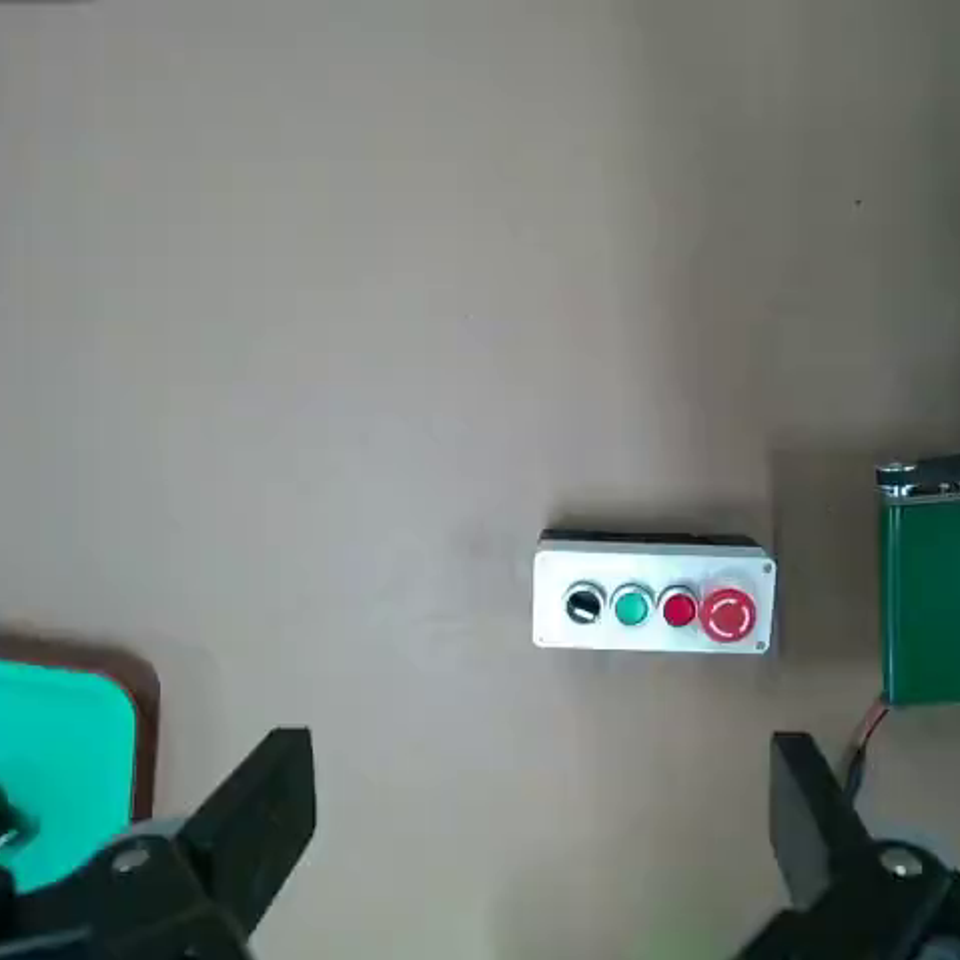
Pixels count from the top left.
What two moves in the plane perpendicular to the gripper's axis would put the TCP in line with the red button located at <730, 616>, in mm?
The sideways and vertical offset from the gripper's axis to the red button located at <730, 616> is 99 millimetres right and 81 millimetres down.

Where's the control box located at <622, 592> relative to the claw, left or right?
To center on the control box located at <622, 592>, the arm must translate right.

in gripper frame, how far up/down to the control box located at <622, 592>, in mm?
The TCP, moving up or down in the tool frame to center on the control box located at <622, 592>, needs to go 67 millimetres down.

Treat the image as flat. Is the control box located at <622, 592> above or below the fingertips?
The control box located at <622, 592> appears above the fingertips in the image.

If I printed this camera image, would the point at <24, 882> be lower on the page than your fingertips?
Yes.

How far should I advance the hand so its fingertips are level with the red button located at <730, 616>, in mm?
The red button located at <730, 616> lies ahead of the gripper tips, along the gripper axis, by 370 millimetres.

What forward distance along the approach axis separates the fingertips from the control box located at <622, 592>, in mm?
The along-axis distance from the fingertips to the control box located at <622, 592> works out to 380 millimetres.

